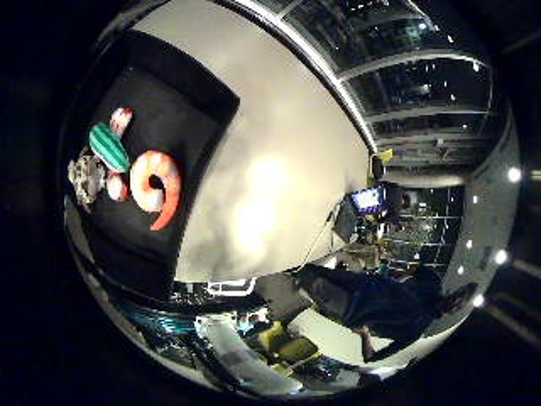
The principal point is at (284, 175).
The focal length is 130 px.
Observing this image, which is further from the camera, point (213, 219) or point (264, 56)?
point (264, 56)

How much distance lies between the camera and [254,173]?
370 mm

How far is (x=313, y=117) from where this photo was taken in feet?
1.854

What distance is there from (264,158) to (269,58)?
0.406 meters

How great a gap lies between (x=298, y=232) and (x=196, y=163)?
442mm

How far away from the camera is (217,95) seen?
203mm

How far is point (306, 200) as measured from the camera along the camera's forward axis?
524mm

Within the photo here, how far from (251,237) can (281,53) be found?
2.411 ft

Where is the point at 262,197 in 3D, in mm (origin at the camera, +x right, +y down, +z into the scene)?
(-74, 88, 386)

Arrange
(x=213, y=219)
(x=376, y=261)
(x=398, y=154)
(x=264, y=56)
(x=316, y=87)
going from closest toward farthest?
(x=213, y=219) → (x=264, y=56) → (x=316, y=87) → (x=376, y=261) → (x=398, y=154)

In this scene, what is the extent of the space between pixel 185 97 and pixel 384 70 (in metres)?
4.135

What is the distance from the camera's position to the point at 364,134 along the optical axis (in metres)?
2.529

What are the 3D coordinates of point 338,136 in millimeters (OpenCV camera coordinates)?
(317, -197, 723)

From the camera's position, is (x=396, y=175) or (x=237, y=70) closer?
(x=237, y=70)

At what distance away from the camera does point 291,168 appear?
47.1cm

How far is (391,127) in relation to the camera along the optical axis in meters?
3.019

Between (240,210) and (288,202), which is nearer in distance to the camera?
(240,210)

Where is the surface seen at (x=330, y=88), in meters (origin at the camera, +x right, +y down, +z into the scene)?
(0.642, -1.171, 1.610)

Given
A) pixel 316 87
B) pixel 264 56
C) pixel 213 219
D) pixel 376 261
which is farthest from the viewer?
pixel 376 261

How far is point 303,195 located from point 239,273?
0.369 metres

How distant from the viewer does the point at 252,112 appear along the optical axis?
366 mm

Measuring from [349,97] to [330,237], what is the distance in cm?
226.6

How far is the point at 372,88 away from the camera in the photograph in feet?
8.809
